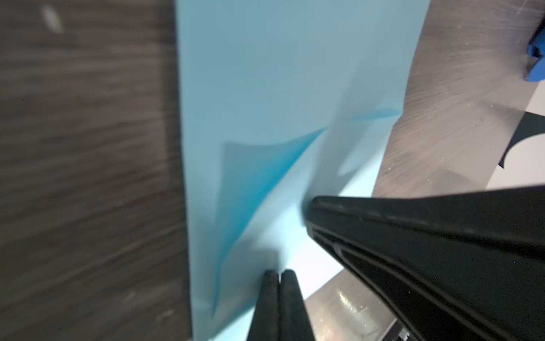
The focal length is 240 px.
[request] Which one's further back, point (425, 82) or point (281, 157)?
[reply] point (425, 82)
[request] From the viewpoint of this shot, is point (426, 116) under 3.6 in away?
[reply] no
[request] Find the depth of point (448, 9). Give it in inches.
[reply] 3.9 in
